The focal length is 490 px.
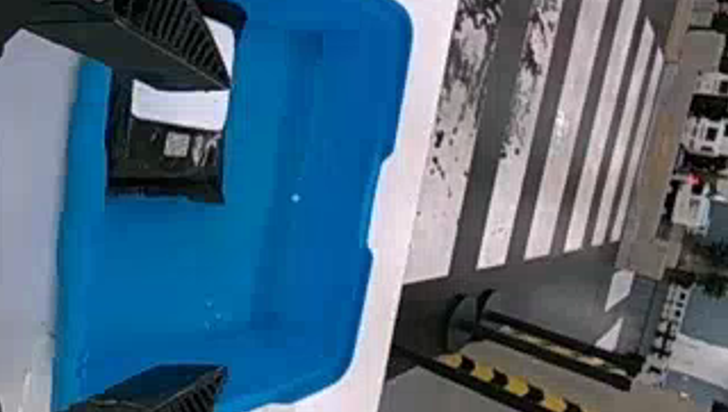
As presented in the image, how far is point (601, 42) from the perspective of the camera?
350.2 cm

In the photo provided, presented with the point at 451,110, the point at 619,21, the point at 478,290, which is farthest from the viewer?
the point at 619,21

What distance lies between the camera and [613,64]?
3888 millimetres

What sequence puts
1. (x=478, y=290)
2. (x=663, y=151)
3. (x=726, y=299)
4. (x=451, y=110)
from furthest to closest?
(x=726, y=299) → (x=663, y=151) → (x=478, y=290) → (x=451, y=110)

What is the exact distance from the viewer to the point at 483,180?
2479mm

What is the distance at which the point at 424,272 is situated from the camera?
2213 mm

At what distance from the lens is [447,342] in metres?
2.535

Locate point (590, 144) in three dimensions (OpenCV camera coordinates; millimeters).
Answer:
(1837, -500, 3868)

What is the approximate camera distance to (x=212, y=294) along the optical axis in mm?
408

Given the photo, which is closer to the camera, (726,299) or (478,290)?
(478,290)

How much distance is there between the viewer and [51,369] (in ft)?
1.048

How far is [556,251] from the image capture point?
378.5 cm

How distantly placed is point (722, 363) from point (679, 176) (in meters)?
5.825

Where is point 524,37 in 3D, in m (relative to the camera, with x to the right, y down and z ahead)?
(0.820, -0.859, 2.481)

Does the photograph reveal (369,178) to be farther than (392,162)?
No

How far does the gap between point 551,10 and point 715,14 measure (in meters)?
4.651

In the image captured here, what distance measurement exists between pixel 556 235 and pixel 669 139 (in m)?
3.844

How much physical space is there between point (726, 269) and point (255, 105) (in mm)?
13306

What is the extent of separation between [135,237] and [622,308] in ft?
27.206

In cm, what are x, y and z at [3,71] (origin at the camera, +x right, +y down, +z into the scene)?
(-18.3, -6.8, 26.9)

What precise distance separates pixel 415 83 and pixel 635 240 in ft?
22.258

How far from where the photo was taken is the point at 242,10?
1.146ft
